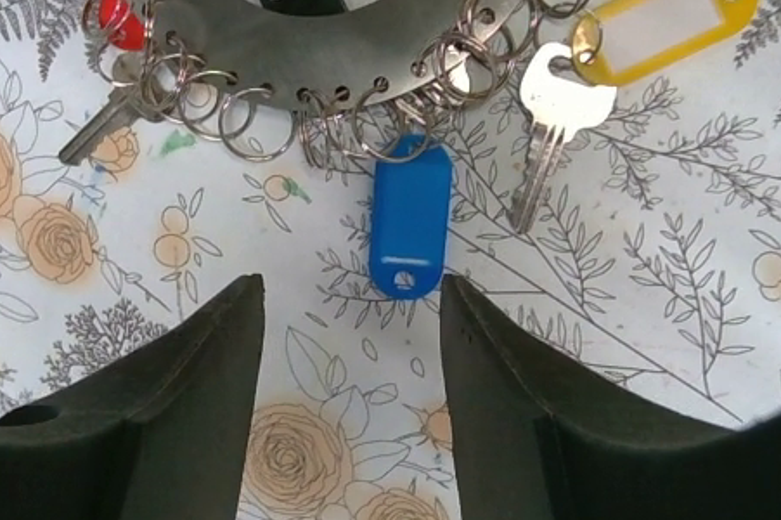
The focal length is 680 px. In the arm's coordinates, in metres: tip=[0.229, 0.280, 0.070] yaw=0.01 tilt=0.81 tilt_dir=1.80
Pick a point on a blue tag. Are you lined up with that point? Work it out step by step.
Blue tag: pixel (411, 214)
Where the gripper would land if it went straight down: (390, 257)
Gap right in the picture ≈ 0.006 m
Gap up in the picture ≈ 0.012 m
Picture right, in the arm's axes = (cos(yaw), sin(yaw)) = (cos(0.01), sin(0.01)) = (1.000, 0.010)
Picture up, in the arm's axes = (-sin(yaw), cos(yaw)) = (-0.010, 1.000)
Move = gap right × picture right + gap up × picture up = 0.006 × (1.000, 0.010) + 0.012 × (-0.010, 1.000) = (0.006, 0.012) m
Goal = tip + move = (0.229, 0.280) + (0.006, 0.012) = (0.235, 0.292) m
Distance to move = √(0.006² + 0.012²) = 0.013 m
Lined up (within 0.02 m)? 0.013 < 0.02, so yes
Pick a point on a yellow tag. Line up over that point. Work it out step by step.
Yellow tag: pixel (703, 2)
Where the gripper would land if it went straight down: (390, 257)
Gap right in the picture ≈ 0.082 m
Gap up in the picture ≈ 0.069 m
Picture right, in the arm's axes = (cos(yaw), sin(yaw)) = (cos(0.01), sin(0.01)) = (1.000, 0.010)
Picture up, in the arm's axes = (-sin(yaw), cos(yaw)) = (-0.010, 1.000)
Move = gap right × picture right + gap up × picture up = 0.082 × (1.000, 0.010) + 0.069 × (-0.010, 1.000) = (0.081, 0.070) m
Goal = tip + move = (0.229, 0.280) + (0.081, 0.070) = (0.310, 0.350) m
Distance to move = √(0.081² + 0.070²) = 0.107 m
Lined up to begin with (within 0.02 m)? 0.107 ≥ 0.02, so no
